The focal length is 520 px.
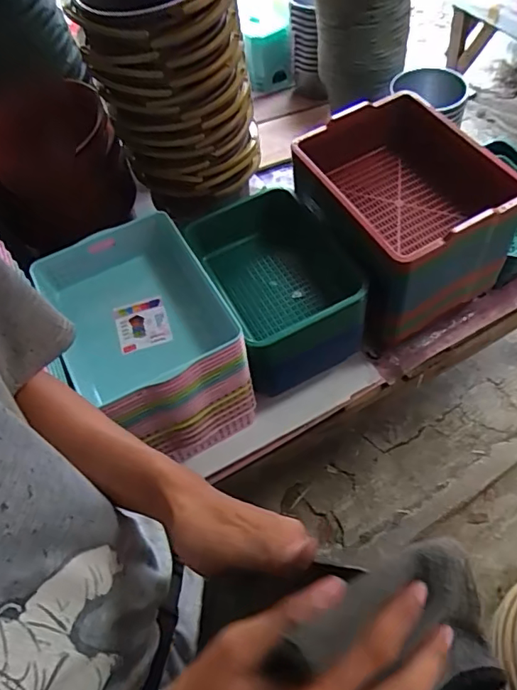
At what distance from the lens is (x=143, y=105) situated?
90.8 cm

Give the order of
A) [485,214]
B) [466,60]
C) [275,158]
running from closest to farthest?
1. [485,214]
2. [275,158]
3. [466,60]

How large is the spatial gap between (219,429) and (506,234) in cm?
66.1

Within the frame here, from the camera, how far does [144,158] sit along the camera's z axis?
103.0 cm

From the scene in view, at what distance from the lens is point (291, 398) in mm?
1099

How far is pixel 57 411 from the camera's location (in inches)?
17.08

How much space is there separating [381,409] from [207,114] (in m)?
0.983

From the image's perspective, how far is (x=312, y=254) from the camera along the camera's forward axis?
1.028 metres

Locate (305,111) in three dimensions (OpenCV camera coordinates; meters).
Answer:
(0.149, -0.745, 1.620)

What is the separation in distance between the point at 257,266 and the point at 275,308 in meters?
0.105

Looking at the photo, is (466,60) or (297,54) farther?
(466,60)

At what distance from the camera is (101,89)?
93.6cm

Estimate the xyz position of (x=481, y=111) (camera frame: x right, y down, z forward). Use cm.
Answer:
(97.3, -101.5, 219.2)

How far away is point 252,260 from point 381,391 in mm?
404

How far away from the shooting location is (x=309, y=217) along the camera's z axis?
1.035 m

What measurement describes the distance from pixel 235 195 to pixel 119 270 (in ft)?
1.125

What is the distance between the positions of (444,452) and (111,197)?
1108 mm

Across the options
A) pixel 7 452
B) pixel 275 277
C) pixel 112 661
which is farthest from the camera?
pixel 275 277

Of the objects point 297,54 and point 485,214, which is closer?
point 485,214

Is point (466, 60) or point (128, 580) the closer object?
point (128, 580)

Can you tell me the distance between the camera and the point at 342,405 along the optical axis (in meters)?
1.097

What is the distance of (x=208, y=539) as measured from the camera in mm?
325

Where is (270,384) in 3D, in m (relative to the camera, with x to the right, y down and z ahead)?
(0.026, 0.079, 1.063)
